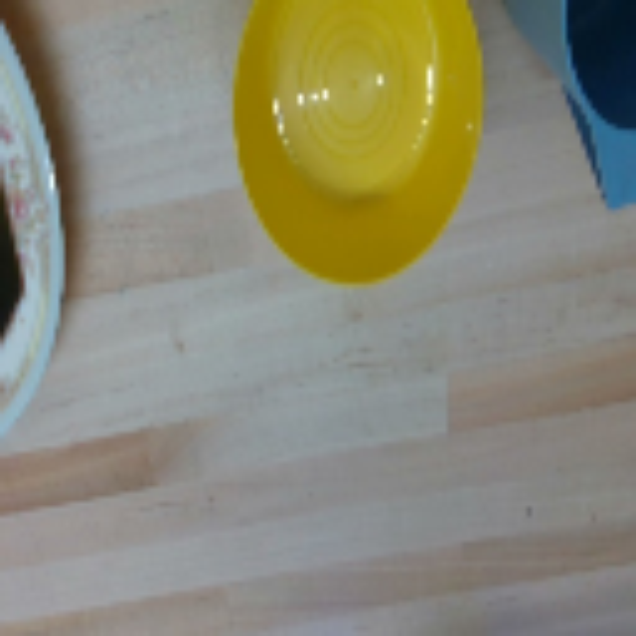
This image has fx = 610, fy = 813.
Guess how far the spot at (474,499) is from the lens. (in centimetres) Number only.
41.4

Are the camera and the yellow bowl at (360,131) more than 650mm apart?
No

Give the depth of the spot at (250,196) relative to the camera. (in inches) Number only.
11.9

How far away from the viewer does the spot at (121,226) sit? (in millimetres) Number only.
347

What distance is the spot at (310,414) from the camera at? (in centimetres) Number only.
39.1

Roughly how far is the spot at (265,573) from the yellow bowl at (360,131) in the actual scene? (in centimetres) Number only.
24.1

